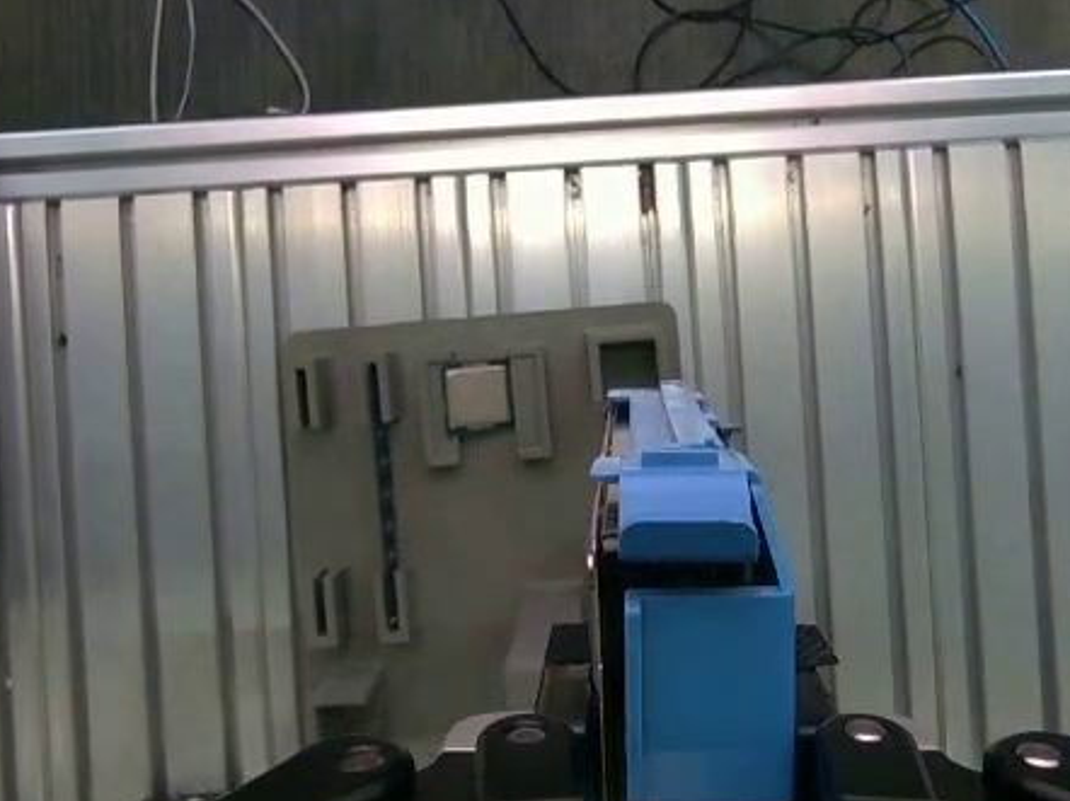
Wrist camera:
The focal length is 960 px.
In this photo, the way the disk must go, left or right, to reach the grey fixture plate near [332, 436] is left.
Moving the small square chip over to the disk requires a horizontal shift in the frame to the right.
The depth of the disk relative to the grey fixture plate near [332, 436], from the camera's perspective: closer.
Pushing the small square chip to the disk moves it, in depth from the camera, closer
